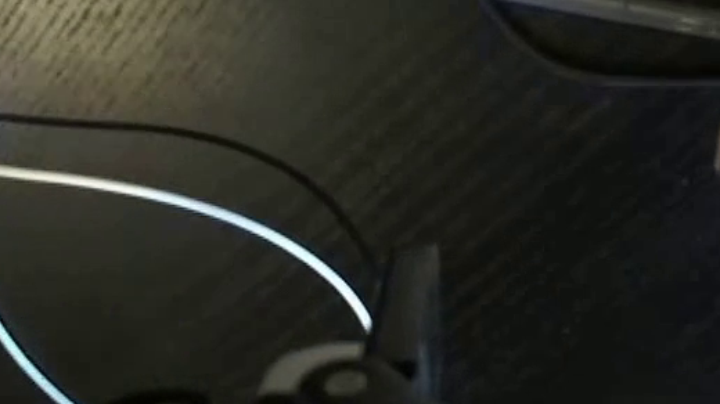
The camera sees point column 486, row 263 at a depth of 32.7 centimeters.
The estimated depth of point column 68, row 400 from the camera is 40.6 centimeters.
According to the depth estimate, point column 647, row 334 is 32.1 centimeters from the camera.
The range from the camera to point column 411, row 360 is 12.5 centimeters.
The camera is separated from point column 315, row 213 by 33.8 centimeters.
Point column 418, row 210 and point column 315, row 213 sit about 3.5 centimeters from each other.
